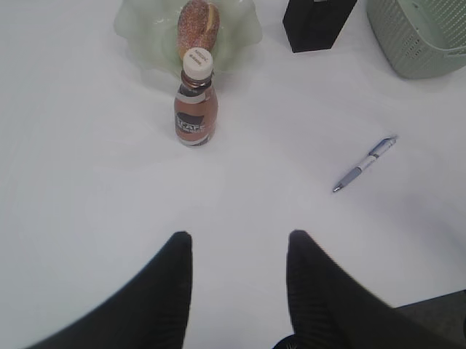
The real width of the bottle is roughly 5cm.
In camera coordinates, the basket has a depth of 54cm.
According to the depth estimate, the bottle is 43cm from the camera.
